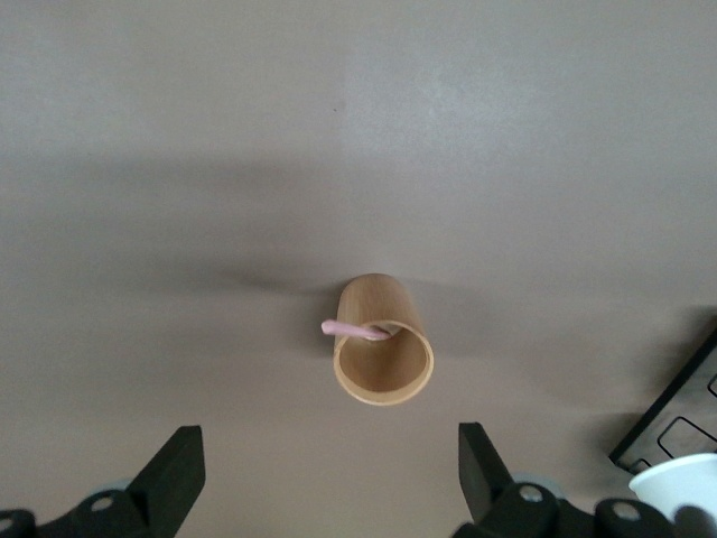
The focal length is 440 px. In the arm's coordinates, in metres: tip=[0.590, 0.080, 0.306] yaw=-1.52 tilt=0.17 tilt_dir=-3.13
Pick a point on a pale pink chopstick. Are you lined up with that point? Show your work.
Pale pink chopstick: at (334, 327)
Where the gripper would land: (349, 247)
Error right in the image: about -0.005 m
Error up in the image: about -0.007 m
Image right, in the arm's axes = (cos(yaw), sin(yaw)) = (cos(-1.52), sin(-1.52)) = (0.051, -0.999)
Image up, in the arm's axes = (-sin(yaw), cos(yaw)) = (0.999, 0.051)
Move = error right * image right + error up * image up = -0.005 * (0.051, -0.999) + (-0.007) * (0.999, 0.051) = (-0.007, 0.005) m
Goal = tip + move = (0.590, 0.080) + (-0.007, 0.005) = (0.583, 0.085) m
Distance to move = sqrt((-0.007)^2 + 0.005^2) = 0.009 m
Lined up (within 0.02 m)? 0.009 < 0.02, so yes
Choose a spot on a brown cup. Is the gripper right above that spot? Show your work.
Brown cup: at (382, 372)
Where the gripper would land: (349, 247)
Error right in the image: about 0.031 m
Error up in the image: about -0.104 m
Image right, in the arm's axes = (cos(yaw), sin(yaw)) = (cos(-1.52), sin(-1.52)) = (0.051, -0.999)
Image up, in the arm's axes = (-sin(yaw), cos(yaw)) = (0.999, 0.051)
Move = error right * image right + error up * image up = 0.031 * (0.051, -0.999) + (-0.104) * (0.999, 0.051) = (-0.102, -0.036) m
Goal = tip + move = (0.590, 0.080) + (-0.102, -0.036) = (0.488, 0.044) m
Distance to move = sqrt((-0.102)^2 + (-0.036)^2) = 0.108 m
Lined up (within 0.02 m)? 0.108 >= 0.02, so no
